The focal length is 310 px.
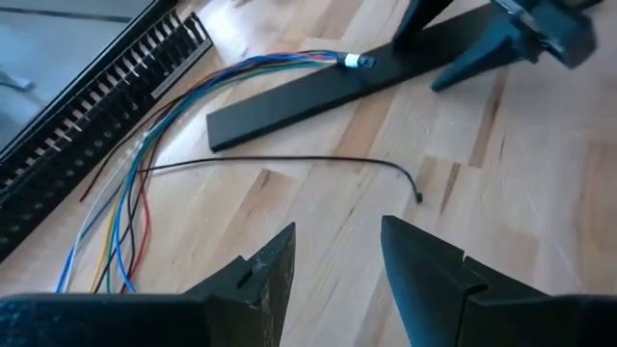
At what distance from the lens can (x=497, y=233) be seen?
212 mm

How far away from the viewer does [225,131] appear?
0.316 m

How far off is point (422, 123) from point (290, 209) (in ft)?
0.448

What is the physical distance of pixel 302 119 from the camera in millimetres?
308

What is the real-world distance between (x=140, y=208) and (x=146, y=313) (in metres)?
0.308

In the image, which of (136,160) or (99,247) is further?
(136,160)

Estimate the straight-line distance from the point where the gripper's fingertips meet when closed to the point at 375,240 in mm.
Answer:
130

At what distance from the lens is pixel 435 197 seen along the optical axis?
23.6cm

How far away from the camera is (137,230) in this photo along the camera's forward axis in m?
0.291

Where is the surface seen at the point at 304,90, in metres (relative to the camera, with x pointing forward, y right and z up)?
(0.319, -0.007, 0.088)

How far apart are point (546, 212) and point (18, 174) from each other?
18.42 inches

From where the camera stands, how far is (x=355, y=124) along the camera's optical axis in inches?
11.42

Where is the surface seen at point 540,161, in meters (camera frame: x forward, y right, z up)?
(0.230, 0.171, 0.011)

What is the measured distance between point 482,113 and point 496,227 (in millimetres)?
103

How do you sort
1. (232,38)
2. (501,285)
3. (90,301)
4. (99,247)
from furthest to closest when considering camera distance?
(232,38), (99,247), (501,285), (90,301)

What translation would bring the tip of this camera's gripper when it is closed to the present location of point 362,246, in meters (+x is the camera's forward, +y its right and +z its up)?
(0.121, 0.029, -0.033)

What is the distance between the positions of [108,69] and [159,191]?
0.168 meters

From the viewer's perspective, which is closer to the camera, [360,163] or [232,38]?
[360,163]

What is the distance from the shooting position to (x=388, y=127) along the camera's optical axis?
0.280 metres

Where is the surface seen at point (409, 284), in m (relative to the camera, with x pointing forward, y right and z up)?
(0.083, 0.026, -0.029)

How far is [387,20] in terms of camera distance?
13.99 inches

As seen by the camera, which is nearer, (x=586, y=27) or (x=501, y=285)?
(x=501, y=285)

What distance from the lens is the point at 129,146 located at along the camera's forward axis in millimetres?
355

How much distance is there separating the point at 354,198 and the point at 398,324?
0.096m

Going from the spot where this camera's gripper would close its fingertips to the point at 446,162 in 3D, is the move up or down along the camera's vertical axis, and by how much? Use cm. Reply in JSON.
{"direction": "up", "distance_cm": 3.0}

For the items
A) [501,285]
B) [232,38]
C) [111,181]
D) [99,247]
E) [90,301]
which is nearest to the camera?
[90,301]

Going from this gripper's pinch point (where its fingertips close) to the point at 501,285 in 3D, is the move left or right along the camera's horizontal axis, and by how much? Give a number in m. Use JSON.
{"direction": "right", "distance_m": 0.028}
